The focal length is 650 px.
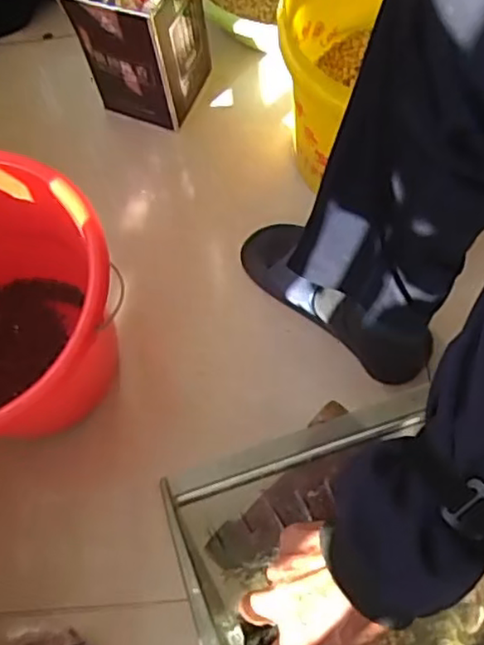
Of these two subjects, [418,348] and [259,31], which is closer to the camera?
[418,348]

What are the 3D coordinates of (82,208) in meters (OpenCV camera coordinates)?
(-0.150, -0.107, 0.608)

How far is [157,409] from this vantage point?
770 mm

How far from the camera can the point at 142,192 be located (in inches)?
34.02

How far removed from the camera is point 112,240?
33.31 inches

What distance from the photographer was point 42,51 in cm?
94.7

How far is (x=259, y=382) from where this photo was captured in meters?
0.79

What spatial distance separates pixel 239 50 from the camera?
0.94 metres

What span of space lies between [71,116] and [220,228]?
27.1 centimetres

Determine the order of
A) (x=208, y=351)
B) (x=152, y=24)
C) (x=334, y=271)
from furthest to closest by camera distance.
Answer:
(x=208, y=351) → (x=152, y=24) → (x=334, y=271)

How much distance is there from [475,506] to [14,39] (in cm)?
91.6

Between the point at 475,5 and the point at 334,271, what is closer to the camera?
the point at 475,5

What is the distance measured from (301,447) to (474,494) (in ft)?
0.68

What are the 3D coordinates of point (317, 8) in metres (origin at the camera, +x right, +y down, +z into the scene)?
(0.085, -0.359, 0.752)

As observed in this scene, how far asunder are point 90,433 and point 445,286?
0.43m

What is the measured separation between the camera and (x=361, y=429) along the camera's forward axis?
572mm

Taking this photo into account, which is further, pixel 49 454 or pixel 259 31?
pixel 259 31

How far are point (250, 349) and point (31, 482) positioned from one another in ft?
0.99

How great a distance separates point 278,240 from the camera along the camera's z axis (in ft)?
2.65

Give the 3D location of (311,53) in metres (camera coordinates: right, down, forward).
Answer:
(0.086, -0.338, 0.824)

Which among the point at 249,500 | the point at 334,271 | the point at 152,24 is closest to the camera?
the point at 249,500

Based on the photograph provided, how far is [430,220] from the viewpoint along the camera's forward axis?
1.651ft

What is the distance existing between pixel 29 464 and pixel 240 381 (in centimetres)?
26.5
